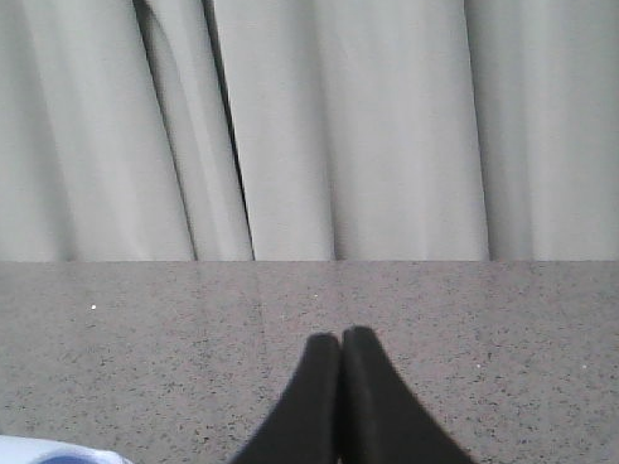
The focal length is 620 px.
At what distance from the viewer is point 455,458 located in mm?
73

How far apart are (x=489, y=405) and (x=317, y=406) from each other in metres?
0.353

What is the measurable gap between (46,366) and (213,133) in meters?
0.284

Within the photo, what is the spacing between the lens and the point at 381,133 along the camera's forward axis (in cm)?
64.4

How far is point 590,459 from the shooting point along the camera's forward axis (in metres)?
0.349

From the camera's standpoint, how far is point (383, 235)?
0.678 metres

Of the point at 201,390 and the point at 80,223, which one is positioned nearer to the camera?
the point at 201,390

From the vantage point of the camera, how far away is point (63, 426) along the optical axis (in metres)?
0.448

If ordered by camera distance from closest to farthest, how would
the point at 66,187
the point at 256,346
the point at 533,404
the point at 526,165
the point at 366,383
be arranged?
the point at 366,383
the point at 533,404
the point at 256,346
the point at 526,165
the point at 66,187

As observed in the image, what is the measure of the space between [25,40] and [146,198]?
23.4cm

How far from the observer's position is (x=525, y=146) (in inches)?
23.75

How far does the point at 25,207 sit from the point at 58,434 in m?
0.418

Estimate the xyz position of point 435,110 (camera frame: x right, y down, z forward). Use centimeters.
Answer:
(12.4, -11.9, 59.6)

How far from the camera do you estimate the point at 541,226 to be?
24.26 inches

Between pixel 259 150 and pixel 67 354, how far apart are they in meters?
0.271

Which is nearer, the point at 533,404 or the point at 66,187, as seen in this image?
the point at 533,404

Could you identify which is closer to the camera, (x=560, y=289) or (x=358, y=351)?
(x=358, y=351)

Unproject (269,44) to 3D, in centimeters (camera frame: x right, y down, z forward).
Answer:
(-4.1, -19.0, 62.5)

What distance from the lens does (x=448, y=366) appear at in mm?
457

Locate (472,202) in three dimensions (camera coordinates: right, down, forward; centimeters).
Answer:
(16.7, -3.0, 62.4)

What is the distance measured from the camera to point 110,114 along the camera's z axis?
0.708 metres

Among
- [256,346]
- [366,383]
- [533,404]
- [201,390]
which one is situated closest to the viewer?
[366,383]

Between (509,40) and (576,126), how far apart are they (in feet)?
0.340
